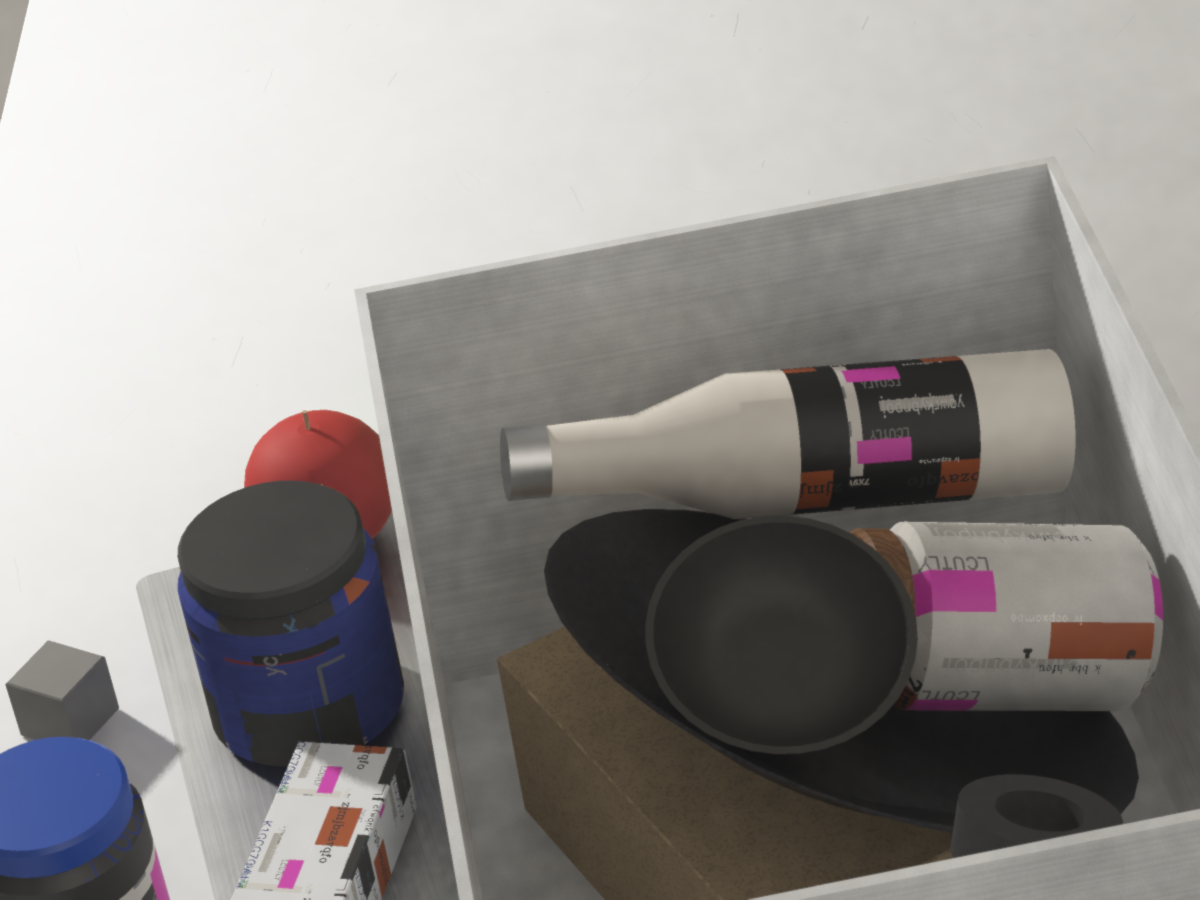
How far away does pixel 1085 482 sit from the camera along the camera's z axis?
144.5cm

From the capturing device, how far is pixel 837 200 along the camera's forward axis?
1.392 m

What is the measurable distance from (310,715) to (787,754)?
30.0cm

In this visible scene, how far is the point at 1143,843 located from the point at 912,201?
0.396m

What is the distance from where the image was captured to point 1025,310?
1438mm

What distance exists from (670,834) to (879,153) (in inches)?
25.04

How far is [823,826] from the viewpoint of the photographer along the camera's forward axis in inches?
50.40

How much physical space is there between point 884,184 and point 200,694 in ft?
1.652

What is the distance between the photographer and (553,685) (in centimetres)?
136.6

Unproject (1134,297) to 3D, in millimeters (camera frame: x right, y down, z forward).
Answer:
(272, -78, 1689)

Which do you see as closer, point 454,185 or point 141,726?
point 141,726

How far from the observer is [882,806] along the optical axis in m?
1.212

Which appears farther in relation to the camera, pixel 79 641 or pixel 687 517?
pixel 79 641

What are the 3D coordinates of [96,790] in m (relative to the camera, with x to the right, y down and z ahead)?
(-0.202, 0.136, 1.330)

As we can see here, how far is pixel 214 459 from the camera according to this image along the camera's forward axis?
167.6 centimetres

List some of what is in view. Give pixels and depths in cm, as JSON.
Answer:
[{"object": "bottle", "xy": [820, 439], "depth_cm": 133.8}]

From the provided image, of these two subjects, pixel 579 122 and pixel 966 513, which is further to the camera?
pixel 579 122

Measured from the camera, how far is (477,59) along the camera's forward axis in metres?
1.963
